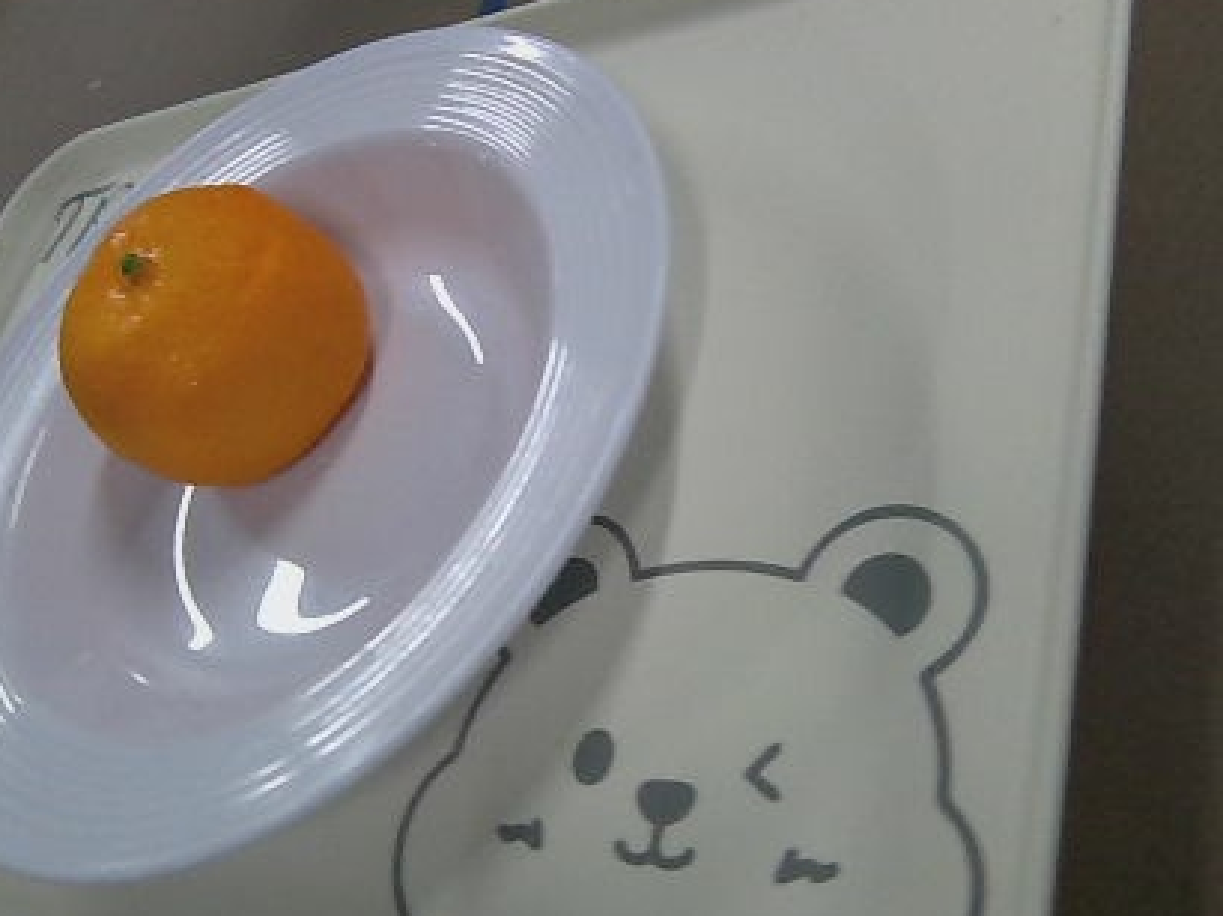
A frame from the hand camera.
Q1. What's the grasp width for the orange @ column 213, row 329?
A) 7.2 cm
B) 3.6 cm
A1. A

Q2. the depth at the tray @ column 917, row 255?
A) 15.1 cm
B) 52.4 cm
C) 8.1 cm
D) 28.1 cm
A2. D

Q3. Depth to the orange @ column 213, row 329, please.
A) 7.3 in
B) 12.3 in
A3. B

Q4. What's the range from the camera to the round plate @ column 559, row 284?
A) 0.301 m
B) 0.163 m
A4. A

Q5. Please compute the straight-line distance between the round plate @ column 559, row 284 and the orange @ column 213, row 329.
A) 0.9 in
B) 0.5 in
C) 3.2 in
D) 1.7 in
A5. C

